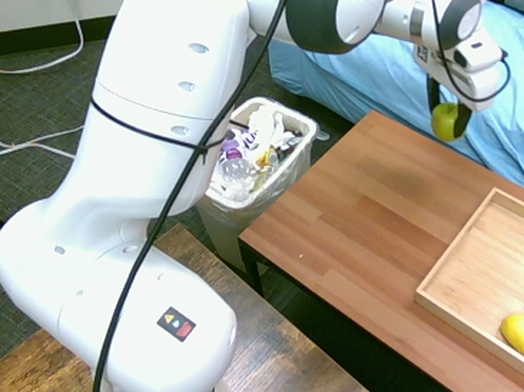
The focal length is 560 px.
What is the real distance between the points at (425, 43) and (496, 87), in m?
0.16
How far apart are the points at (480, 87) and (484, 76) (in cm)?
1.9
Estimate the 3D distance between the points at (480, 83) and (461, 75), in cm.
5.3
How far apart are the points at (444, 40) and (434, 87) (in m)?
0.25
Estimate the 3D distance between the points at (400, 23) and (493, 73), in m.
0.19
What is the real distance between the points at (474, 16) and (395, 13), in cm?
11.5
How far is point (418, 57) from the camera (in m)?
1.05
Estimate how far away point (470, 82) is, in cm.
92.6
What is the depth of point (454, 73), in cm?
95.7
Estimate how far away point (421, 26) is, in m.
0.81
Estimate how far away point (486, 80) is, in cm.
89.8
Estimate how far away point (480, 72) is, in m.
0.90
